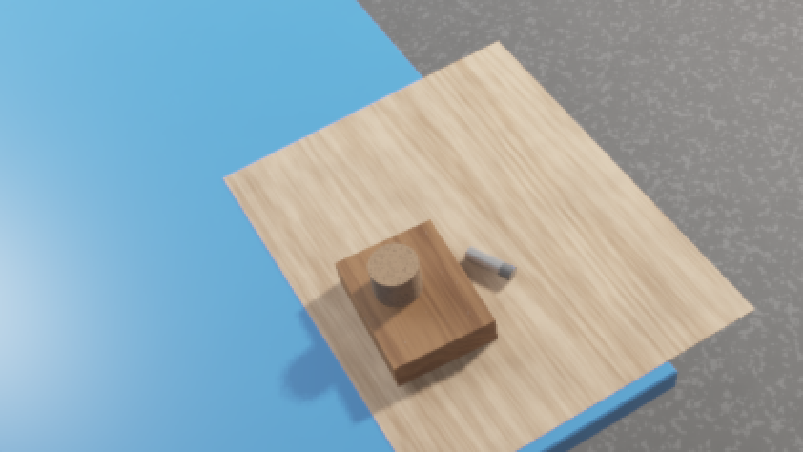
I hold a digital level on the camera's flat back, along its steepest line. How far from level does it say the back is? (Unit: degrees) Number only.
38
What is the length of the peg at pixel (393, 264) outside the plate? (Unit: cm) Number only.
3.5
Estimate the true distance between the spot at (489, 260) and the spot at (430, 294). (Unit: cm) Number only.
7.4
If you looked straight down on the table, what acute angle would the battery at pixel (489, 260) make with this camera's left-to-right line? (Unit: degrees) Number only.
35
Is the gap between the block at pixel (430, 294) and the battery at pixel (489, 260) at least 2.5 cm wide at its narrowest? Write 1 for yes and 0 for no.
0
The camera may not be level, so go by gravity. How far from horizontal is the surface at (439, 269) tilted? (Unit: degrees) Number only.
0
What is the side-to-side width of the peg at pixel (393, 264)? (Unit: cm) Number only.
4.6
